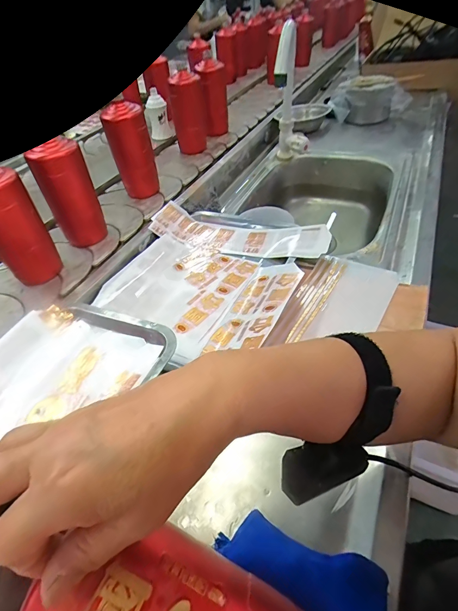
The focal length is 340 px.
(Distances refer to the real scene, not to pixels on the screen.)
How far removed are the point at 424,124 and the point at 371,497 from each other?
93.5 centimetres

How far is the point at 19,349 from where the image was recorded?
41.0 cm

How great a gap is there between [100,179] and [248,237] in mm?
403

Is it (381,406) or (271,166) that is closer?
(381,406)

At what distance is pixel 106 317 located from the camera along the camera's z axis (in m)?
0.436

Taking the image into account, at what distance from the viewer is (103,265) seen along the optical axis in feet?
1.868

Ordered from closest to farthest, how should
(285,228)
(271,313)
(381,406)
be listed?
(381,406), (271,313), (285,228)

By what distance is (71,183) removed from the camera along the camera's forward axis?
0.546 meters

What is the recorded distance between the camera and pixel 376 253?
541 mm

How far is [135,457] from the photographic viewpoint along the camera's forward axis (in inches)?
5.96

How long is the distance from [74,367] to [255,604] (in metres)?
0.303

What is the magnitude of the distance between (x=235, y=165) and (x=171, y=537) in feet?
2.653

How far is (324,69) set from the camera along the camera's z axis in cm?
115.8

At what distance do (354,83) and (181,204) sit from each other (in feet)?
2.007

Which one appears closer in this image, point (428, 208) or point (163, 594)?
point (163, 594)

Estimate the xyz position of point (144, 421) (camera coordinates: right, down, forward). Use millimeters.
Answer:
(-40, 56, 162)

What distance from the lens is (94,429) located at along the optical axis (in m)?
0.160

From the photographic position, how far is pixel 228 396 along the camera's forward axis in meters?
0.175

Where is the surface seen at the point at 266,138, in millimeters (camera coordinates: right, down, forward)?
(108, -483, 976)

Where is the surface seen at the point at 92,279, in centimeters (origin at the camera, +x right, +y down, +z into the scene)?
(-22.0, -4.2, 54.3)

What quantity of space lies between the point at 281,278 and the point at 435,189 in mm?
399

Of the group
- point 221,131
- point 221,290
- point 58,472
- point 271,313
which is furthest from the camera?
point 221,131

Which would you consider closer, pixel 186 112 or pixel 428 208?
pixel 428 208
